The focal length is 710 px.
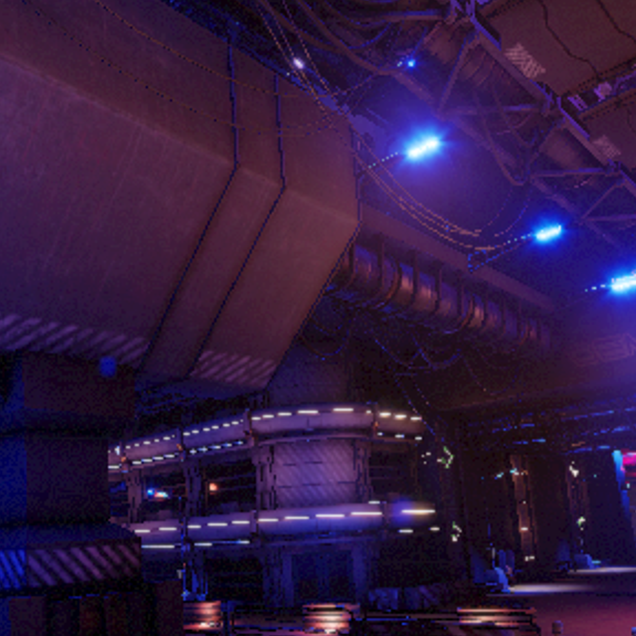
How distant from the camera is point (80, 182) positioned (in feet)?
41.4

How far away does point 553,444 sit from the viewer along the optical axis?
127 feet

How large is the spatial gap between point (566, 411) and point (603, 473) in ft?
82.5

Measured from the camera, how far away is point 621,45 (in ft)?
52.2

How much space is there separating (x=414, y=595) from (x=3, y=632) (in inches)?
872

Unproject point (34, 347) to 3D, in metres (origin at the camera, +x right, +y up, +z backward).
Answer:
(-5.66, -0.62, -13.54)

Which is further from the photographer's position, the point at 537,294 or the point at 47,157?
the point at 537,294

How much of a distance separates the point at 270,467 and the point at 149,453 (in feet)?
27.0

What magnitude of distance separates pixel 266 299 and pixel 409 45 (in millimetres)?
6370

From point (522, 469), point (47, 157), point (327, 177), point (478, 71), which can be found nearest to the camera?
point (47, 157)

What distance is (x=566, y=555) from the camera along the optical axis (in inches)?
1871

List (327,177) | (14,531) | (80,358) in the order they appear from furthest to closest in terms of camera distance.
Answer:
(327,177) > (80,358) > (14,531)

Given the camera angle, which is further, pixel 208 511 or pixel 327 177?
pixel 208 511

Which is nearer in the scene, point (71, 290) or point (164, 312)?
point (71, 290)

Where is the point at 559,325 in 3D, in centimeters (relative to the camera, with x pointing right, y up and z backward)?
(1075, -67, -3398)

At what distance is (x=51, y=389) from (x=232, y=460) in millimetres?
21349

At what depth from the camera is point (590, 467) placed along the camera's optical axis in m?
56.1

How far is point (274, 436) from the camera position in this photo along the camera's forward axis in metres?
32.1

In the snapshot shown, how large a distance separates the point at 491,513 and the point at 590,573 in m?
8.77

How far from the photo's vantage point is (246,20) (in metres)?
27.2

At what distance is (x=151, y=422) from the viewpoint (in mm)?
38790

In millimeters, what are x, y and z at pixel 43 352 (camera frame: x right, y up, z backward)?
(-5560, -721, -13724)

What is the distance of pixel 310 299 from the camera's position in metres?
18.2
